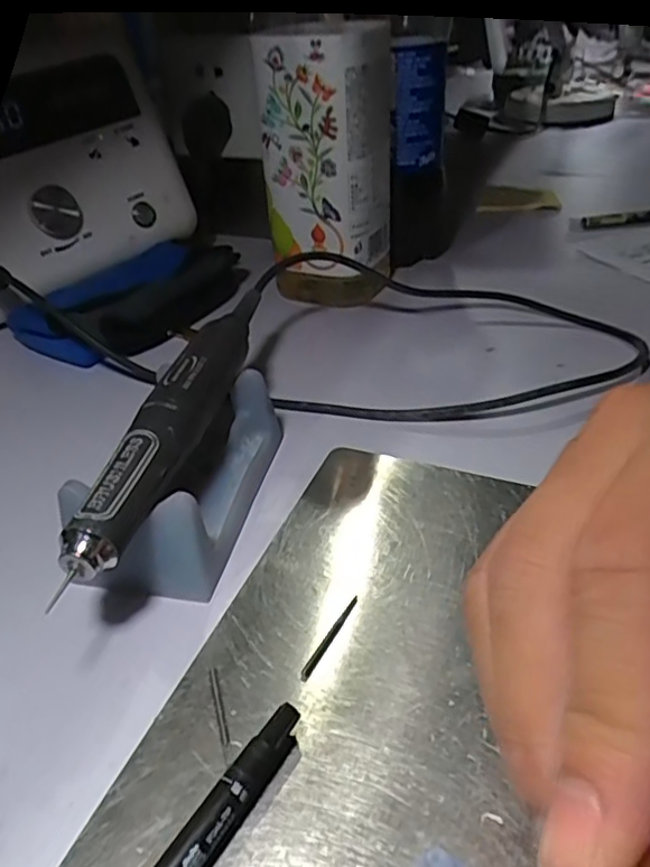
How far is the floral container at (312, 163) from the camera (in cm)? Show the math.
Edge pixels: (319, 23), (339, 307)
True size ≈ 19.5 cm
Size in the image = sqrt((339 - 319)^2 + (307 - 23)^2) = 285 px
Focal length ≈ 650 px
Distance from the camera = focal length * true size / size in the image = 650 * 19.5 / 285 = 44.5 cm
